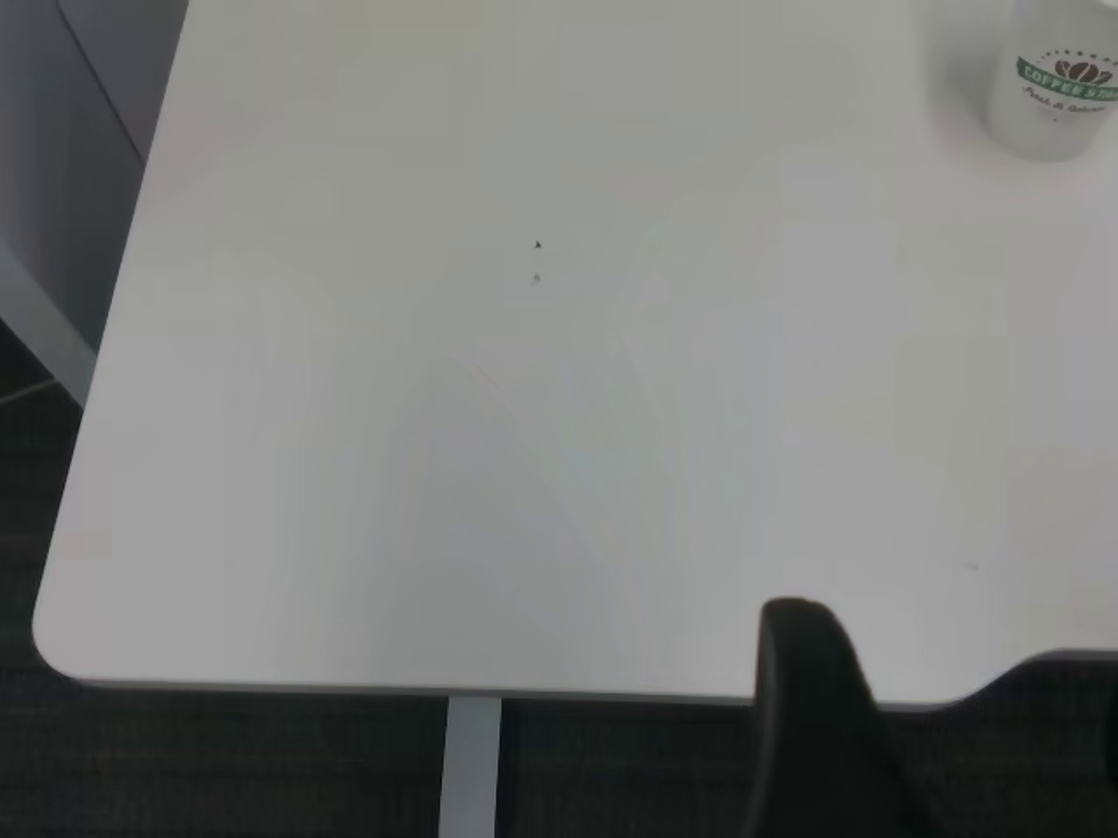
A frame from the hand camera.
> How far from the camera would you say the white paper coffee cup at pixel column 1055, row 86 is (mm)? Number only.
563
